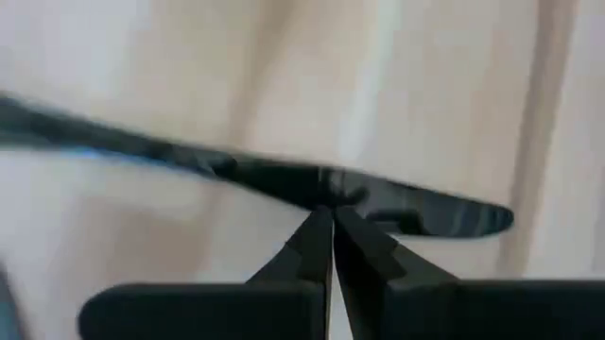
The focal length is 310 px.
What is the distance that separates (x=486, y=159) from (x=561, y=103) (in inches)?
1.79

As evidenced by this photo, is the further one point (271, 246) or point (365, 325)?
point (271, 246)

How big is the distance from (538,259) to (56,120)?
0.653 ft

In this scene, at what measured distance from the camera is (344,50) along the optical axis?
0.126 meters

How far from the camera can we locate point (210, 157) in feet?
0.382

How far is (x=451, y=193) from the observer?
0.412 feet

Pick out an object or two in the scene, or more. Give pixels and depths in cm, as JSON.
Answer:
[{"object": "knife", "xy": [283, 181], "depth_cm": 11.8}]

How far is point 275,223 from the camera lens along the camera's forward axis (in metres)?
0.117

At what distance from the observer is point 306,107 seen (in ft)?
0.401

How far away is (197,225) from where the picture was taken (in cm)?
11.4

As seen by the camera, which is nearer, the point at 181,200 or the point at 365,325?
the point at 365,325

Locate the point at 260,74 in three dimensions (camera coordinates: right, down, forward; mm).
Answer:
(-16, -39, 122)

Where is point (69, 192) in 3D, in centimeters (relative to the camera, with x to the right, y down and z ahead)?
(-8.5, 0.8, 11.1)

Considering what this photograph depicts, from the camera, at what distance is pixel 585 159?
133 mm

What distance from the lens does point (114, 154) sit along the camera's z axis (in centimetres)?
11.3

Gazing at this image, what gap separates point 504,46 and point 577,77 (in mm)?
37

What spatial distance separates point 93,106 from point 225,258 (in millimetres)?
76
